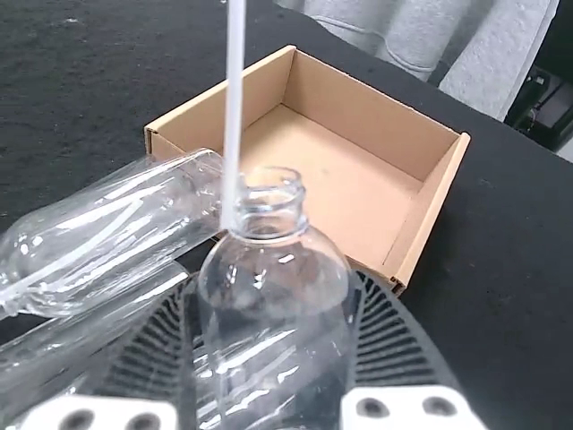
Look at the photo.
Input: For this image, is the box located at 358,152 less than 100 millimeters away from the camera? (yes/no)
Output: No
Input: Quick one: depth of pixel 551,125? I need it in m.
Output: Around 1.623 meters
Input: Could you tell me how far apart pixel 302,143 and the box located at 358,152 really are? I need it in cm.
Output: Around 5.1 centimeters
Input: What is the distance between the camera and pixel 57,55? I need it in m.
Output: Around 0.333 meters
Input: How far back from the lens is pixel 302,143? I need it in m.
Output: Around 0.338 meters
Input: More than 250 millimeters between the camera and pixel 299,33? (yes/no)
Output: Yes
